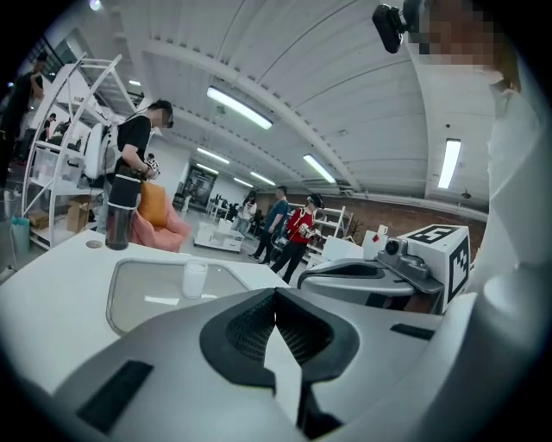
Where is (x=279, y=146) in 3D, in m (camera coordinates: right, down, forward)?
(0.090, -2.023, 3.230)

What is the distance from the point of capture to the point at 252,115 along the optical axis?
1.82 meters

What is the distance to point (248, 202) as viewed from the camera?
3.14 meters

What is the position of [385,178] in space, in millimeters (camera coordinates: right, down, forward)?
(2777, -1099, 2661)

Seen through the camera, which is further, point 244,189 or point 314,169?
point 244,189

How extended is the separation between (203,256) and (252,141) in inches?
127.25

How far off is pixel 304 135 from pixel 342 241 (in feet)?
6.80

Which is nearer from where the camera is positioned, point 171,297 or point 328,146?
point 171,297

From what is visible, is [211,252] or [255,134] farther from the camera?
[255,134]

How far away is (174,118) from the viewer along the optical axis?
8.848 feet

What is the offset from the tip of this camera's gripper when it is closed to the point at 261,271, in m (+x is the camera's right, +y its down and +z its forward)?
(-0.075, 0.187, 0.492)

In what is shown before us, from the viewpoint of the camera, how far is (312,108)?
1714mm

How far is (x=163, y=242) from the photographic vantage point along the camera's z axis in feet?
3.55

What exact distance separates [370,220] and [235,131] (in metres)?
4.50

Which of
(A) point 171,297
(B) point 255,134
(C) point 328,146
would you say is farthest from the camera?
(B) point 255,134

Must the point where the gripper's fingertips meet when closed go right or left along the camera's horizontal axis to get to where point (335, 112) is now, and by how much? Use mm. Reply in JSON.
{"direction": "right", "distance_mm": 946}

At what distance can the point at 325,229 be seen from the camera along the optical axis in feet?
13.87

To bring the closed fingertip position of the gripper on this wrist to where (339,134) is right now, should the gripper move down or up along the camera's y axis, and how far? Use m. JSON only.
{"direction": "up", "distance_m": 1.712}

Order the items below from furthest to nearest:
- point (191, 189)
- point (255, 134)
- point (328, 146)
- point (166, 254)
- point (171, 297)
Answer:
point (191, 189), point (255, 134), point (328, 146), point (166, 254), point (171, 297)

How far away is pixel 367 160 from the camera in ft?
7.88

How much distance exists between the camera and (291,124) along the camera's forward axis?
2.04 metres

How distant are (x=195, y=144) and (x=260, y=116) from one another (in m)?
3.79

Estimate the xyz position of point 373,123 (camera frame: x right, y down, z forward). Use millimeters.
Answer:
(1542, -1550, 1471)

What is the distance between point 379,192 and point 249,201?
391.2 cm

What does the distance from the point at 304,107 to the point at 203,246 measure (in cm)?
321.0

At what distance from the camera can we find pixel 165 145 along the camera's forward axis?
11.823ft

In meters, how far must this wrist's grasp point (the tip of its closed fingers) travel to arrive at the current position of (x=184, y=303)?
0.28
